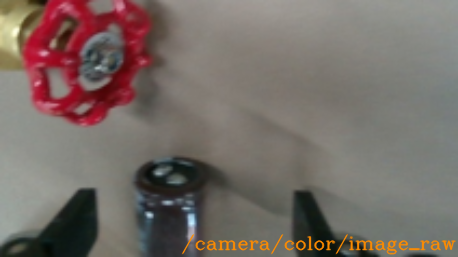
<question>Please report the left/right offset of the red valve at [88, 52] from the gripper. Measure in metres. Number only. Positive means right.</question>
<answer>-0.032</answer>
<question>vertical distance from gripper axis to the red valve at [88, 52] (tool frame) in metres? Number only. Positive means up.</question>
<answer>0.073</answer>
